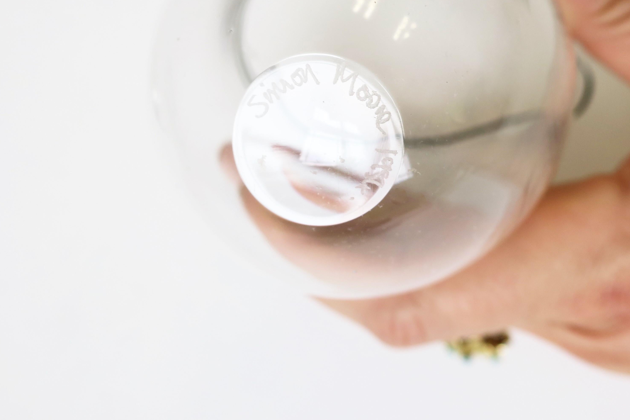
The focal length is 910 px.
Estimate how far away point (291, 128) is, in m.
0.170
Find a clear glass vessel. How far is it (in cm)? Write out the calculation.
Location: (364, 88)
Edge pixels: (165, 17), (557, 157)
Size in pixels = √((557 - 165)² + (157 - 17)²) = 416 px
Physical size ≈ 8.3 cm
Depth = focal length · physical size / size in pixels = 910 · 8.3 / 416 = 18.2 cm
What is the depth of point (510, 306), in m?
0.240
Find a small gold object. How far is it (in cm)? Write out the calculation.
Location: (480, 345)
Edge pixels: (447, 347), (508, 341)
Size in pixels = √((508 - 447)² + (347 - 341)²) = 61 px
Physical size ≈ 1.8 cm
Depth = focal length · physical size / size in pixels = 910 · 1.8 / 61 = 26.9 cm
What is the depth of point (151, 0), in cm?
27.4
